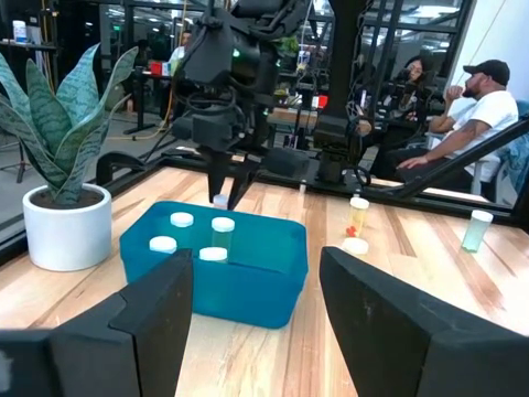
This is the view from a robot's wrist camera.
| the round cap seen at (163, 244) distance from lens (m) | 0.360 |
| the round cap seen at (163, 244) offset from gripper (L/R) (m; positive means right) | -0.077 |
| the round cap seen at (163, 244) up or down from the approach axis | down |
